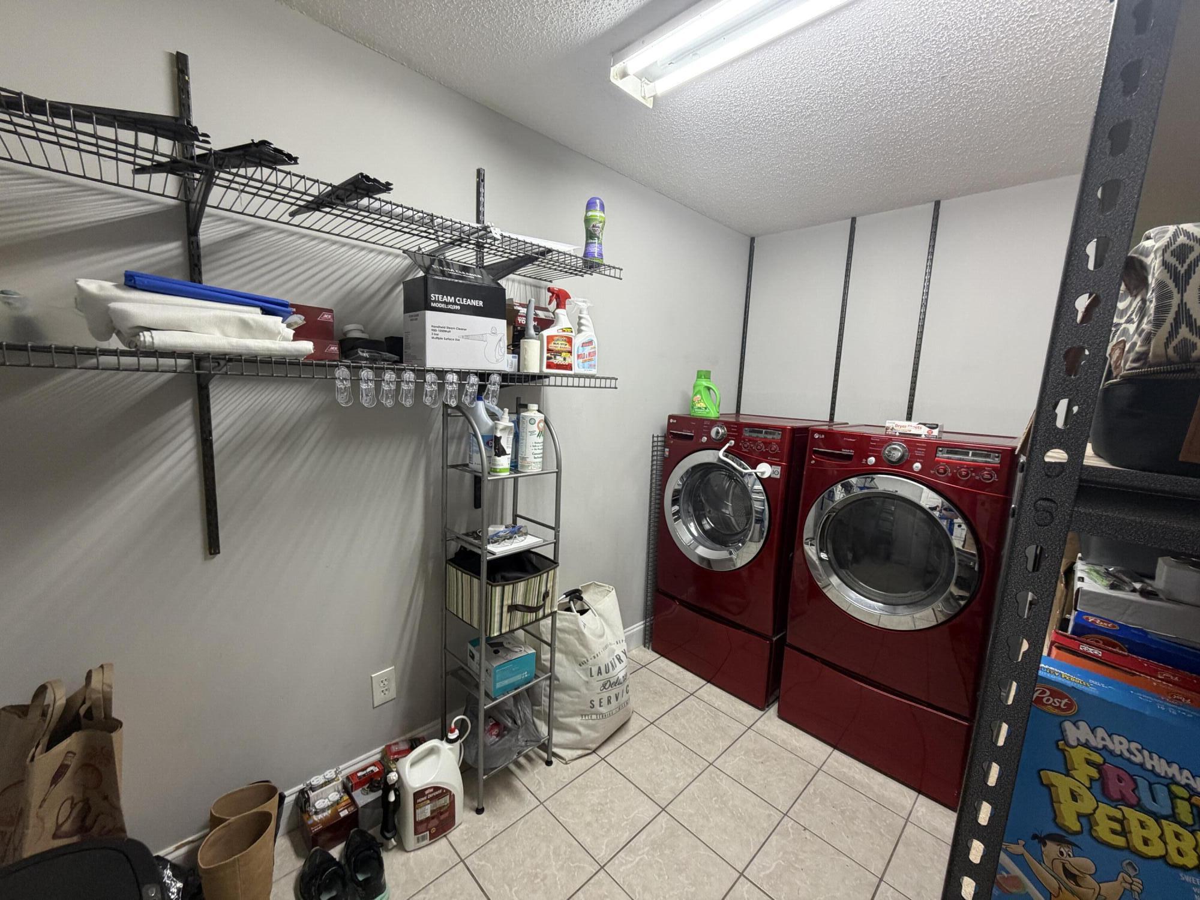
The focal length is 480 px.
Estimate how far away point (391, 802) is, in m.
1.513
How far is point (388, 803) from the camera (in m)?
1.513
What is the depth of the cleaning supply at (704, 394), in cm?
259.1
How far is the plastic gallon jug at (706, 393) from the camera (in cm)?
259.1
